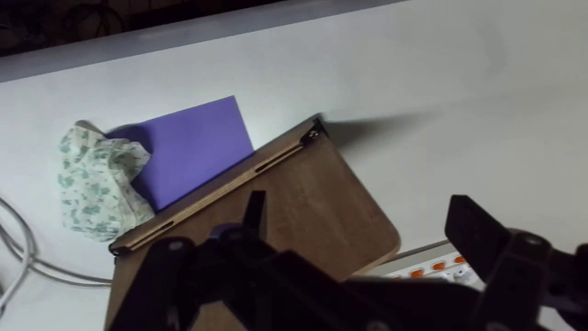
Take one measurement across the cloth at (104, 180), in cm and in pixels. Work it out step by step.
Actual span: about 17.7 cm
Endpoints: (101, 134), (108, 240)
Span in pixels = sqrt((108 - 101)^2 + (240 - 134)^2) = 106 px
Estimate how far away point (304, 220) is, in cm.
42.2
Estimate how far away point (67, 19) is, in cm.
109.6
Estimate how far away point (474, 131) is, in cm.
59.5
